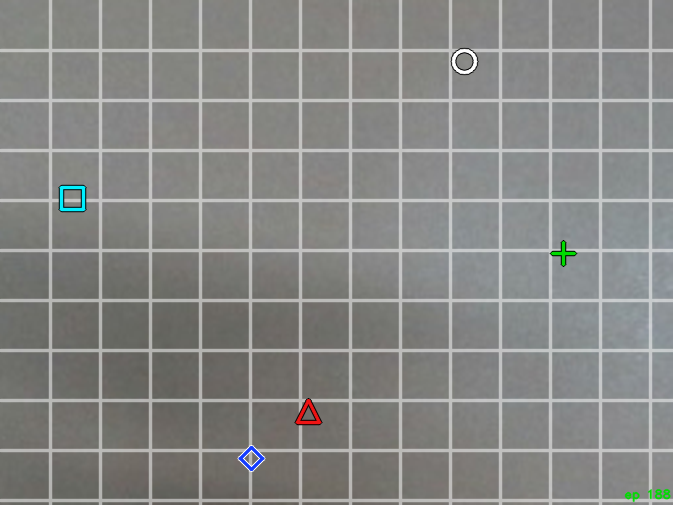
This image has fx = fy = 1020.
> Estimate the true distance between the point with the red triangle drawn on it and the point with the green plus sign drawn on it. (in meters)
Around 0.086 m, point to point.
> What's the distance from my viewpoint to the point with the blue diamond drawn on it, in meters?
0.295 m, roughly.
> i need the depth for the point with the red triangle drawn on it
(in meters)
The point with the red triangle drawn on it sits about 0.294 m away.
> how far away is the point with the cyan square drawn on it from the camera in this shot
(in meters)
0.304 m.
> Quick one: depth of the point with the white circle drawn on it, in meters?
0.293 m, roughly.
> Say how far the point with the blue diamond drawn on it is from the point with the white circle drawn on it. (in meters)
Around 0.129 m, point to point.
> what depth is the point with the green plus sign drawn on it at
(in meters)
I'd say 0.287 m.
